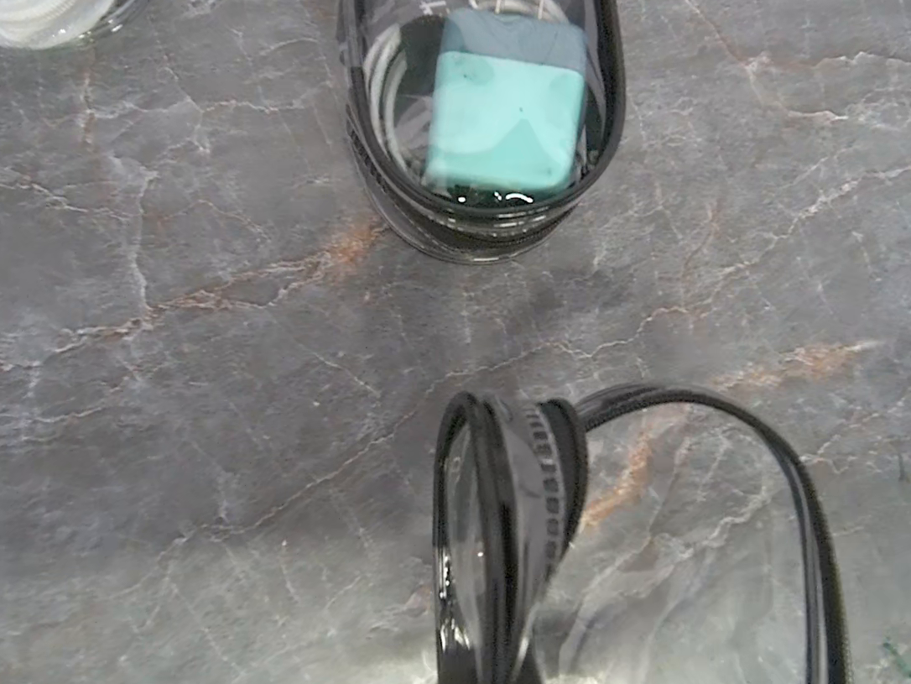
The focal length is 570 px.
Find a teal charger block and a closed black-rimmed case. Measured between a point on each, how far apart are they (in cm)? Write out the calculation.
Teal charger block: at (502, 118), depth ≈ 15.5 cm
Closed black-rimmed case: at (471, 237), depth ≈ 16.0 cm
Gap in the image plane ≈ 3.0 cm
Depth gap = 16.0 − 15.5 = 0.5 cm
Straight-line distance = √(gap in the image plane² + depth gap²) = √(3.0² + 0.5²) = 3.0 cm
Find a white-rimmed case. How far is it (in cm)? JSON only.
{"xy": [52, 10], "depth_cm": 15.5}
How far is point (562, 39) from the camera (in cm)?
15.9
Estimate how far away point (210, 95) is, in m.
0.177
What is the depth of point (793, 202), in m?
0.204
